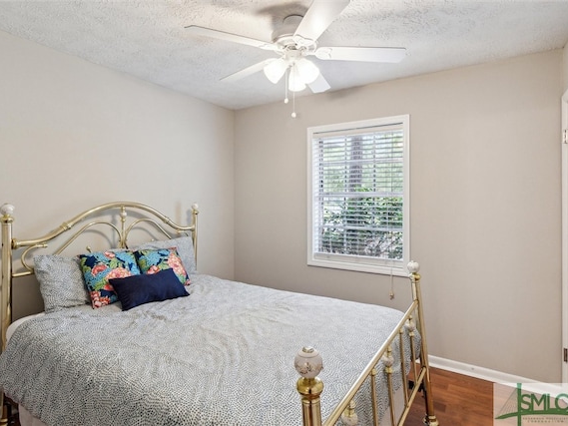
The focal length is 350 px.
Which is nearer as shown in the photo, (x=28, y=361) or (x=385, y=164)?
(x=28, y=361)

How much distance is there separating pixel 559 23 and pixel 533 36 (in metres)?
0.17

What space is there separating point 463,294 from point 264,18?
261 centimetres

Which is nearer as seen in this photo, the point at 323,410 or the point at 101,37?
the point at 323,410

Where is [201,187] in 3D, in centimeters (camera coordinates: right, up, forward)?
(-90, 28, 379)

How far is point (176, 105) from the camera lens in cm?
349

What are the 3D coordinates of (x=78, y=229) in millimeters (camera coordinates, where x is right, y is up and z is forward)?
(-1611, -132, 2704)

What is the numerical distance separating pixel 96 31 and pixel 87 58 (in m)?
0.51

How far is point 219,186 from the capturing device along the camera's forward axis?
13.2 feet

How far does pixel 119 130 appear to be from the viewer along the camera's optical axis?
9.79 feet

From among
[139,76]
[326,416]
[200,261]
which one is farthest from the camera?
[200,261]

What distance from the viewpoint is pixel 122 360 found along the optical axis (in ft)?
5.12

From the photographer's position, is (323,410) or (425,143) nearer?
(323,410)

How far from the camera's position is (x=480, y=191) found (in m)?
2.87

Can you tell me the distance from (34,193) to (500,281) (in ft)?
11.7

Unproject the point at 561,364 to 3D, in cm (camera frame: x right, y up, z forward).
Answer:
(204, -111, 261)

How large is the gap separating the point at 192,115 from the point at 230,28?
1.56 m

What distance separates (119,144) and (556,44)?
3429 millimetres

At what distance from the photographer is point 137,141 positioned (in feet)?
10.2

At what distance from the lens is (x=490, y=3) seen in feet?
6.60

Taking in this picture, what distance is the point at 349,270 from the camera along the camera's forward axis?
11.4 ft

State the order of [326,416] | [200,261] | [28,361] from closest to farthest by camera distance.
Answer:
[326,416] < [28,361] < [200,261]

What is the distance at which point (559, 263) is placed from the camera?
260 cm
